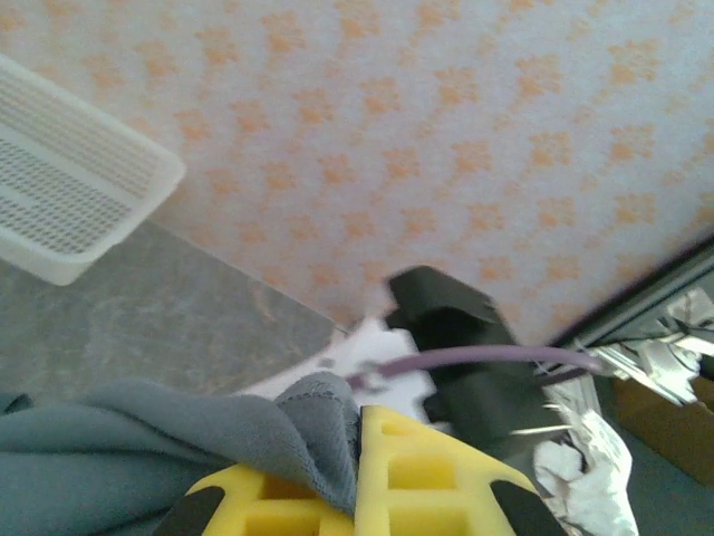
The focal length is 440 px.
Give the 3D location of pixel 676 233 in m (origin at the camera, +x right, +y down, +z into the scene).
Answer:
(0.432, -0.047, 0.577)

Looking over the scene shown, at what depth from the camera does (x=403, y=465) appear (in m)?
0.071

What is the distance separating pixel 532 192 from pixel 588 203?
74 millimetres

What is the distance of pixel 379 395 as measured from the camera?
0.204m

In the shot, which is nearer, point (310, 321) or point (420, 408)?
point (420, 408)

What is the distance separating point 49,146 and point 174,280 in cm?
28.7

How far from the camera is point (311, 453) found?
0.073 metres

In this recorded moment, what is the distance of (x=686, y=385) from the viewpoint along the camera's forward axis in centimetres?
114.7

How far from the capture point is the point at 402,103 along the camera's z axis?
0.551m

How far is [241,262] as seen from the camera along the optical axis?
0.770 metres

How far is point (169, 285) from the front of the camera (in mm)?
630

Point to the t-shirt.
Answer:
[169,424]

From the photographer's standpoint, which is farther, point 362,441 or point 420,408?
point 420,408

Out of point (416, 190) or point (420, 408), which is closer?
point (420, 408)

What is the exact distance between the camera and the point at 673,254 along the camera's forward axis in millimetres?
596

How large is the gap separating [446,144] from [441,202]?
8.6 cm

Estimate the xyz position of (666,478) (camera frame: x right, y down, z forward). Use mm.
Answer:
(1719, 1141, 2372)

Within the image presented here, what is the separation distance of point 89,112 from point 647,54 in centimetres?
71.2

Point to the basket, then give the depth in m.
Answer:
(67, 201), 0.630 m
